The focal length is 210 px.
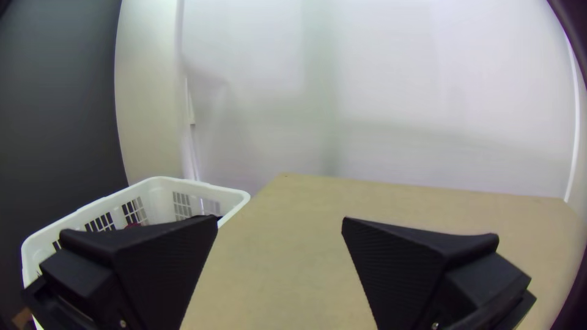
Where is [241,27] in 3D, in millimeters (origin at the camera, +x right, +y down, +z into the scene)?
(-119, -459, 564)

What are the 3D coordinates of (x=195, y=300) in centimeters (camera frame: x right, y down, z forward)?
(-10.0, 15.7, 20.3)

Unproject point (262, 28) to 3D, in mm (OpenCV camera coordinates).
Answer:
(-52, -438, 551)

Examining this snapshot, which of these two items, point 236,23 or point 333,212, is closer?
point 333,212

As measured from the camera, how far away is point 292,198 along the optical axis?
462 millimetres

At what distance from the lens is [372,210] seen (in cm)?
38.7

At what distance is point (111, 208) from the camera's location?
1.544 ft

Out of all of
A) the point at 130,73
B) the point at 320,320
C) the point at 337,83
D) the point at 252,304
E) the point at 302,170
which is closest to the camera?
the point at 320,320

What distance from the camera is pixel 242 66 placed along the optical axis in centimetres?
60.9

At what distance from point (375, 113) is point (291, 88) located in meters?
0.255

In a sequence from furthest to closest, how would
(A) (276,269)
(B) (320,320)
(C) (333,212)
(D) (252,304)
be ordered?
(C) (333,212), (A) (276,269), (D) (252,304), (B) (320,320)

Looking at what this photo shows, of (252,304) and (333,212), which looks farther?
(333,212)

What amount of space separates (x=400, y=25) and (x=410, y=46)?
0.069 meters

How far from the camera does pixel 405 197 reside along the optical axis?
16.89 inches

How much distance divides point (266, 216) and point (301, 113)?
0.350m

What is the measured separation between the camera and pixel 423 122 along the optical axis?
49.8 centimetres

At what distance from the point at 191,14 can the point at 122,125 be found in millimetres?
680

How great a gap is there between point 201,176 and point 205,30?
560 mm

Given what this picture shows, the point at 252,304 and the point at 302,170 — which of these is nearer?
the point at 252,304

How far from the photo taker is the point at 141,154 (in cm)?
88.8

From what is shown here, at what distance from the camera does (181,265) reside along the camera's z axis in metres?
0.069

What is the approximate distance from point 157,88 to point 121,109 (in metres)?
0.340

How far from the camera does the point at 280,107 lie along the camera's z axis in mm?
626
